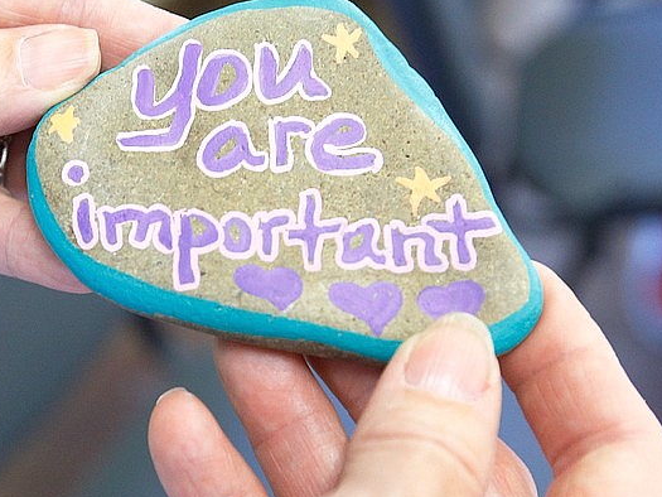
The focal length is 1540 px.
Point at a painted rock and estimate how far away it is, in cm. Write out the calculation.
Pixel: (279, 187)
Edges: (40, 125), (531, 263)
Apparent span = sqrt((531 - 40)^2 + (263 - 125)^2) = 510 px
True span: about 11.0 cm
Distance from the camera = focal length * true span / apparent span = 1540 * 11.0 / 510 = 33.2 cm
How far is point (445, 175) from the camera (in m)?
0.327
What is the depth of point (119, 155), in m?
0.337
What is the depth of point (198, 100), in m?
0.336
